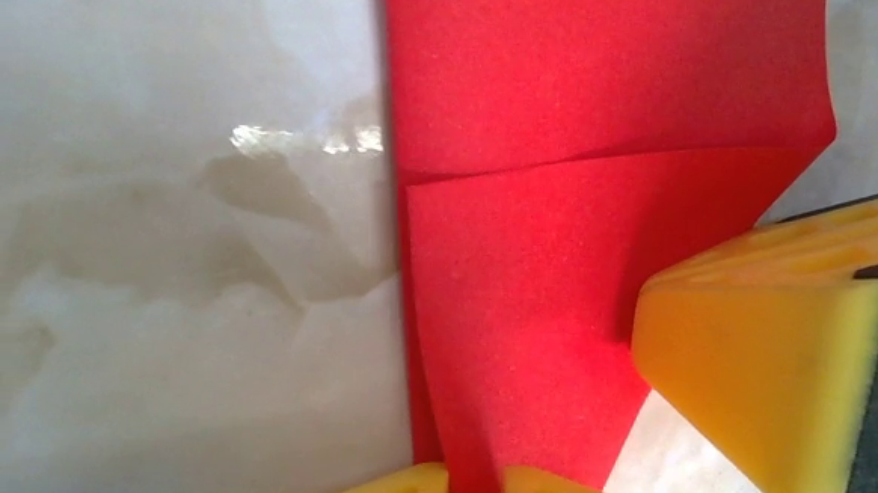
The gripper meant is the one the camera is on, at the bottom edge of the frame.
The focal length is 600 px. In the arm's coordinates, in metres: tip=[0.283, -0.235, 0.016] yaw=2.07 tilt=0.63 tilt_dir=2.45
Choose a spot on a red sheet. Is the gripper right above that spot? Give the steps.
Red sheet: pixel (608, 70)
Spot straight below the gripper: (477, 491)
Gap right in the picture ≈ 0.025 m
Gap up in the picture ≈ 0.065 m
Picture right, in the arm's axes = (cos(yaw), sin(yaw)) = (cos(2.07), sin(2.07)) = (-0.479, 0.878)
Picture up, in the arm's axes = (-sin(yaw), cos(yaw)) = (-0.878, -0.479)
Move = gap right × picture right + gap up × picture up = 0.025 × (-0.479, 0.878) + 0.065 × (-0.878, -0.479) = (-0.069, -0.009) m
New position = tip + move = (0.283, -0.235) + (-0.069, -0.009) = (0.214, -0.244) m
Distance to move = √((-0.069)² + (-0.009)²) = 0.070 m
Lined up (within 0.02 m)? 0.070 ≥ 0.02, so no
